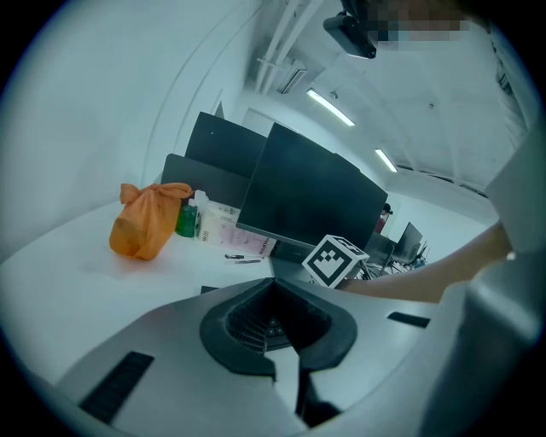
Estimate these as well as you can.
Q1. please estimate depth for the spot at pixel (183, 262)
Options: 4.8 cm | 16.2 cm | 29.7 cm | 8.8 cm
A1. 29.7 cm

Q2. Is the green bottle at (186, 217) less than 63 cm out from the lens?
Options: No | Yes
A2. Yes

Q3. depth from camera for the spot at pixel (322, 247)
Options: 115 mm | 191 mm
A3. 191 mm

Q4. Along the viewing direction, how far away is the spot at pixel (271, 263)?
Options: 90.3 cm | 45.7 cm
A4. 45.7 cm

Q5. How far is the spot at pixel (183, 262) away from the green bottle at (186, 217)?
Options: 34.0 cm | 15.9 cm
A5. 15.9 cm

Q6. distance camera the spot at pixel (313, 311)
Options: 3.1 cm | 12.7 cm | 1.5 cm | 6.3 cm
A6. 6.3 cm

